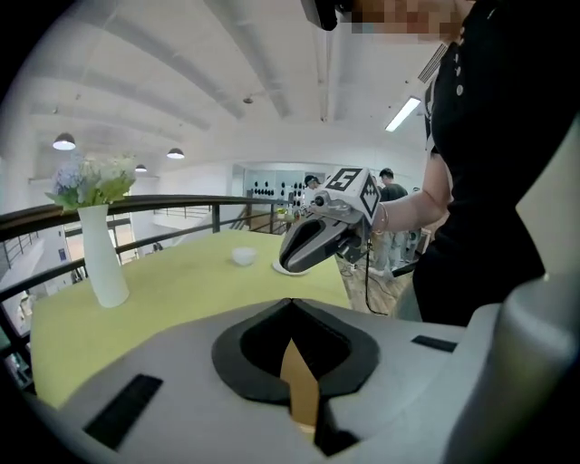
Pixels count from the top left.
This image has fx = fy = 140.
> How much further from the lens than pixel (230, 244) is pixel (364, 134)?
Around 2.522 m
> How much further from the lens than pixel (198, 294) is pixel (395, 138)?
Around 2.676 m
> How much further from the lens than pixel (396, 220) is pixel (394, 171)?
Around 3.022 m
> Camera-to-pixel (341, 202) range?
Around 0.204 m
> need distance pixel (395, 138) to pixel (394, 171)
Around 1.040 m
